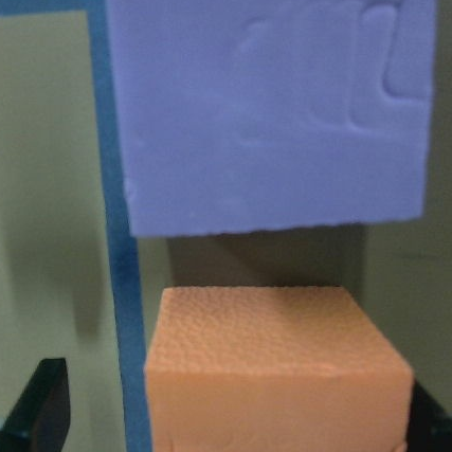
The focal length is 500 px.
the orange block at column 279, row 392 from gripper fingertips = 5 cm
